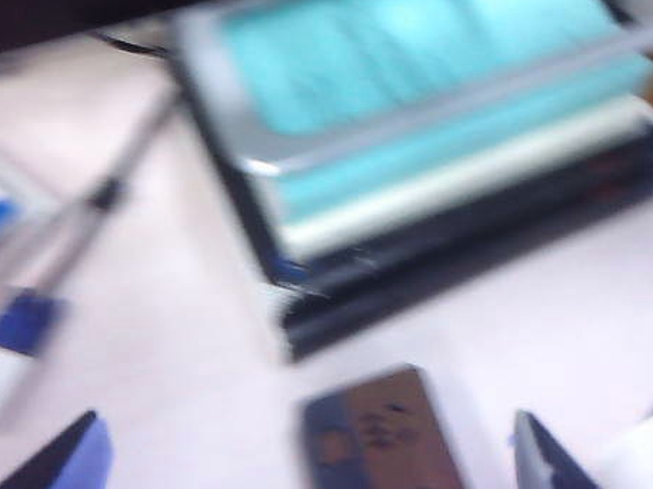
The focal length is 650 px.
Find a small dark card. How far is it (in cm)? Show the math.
Position in the image: (382, 438)
Edge pixels: (311, 476), (442, 430)
Apparent span = √((442 − 311)² + (476 − 430)²) = 139 px
True span ≈ 6.9 cm
Depth = focal length × true span / apparent span = 650 × 6.9 / 139 = 32.3 cm
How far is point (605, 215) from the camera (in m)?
0.443
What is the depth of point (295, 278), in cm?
35.6
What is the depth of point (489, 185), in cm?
40.3
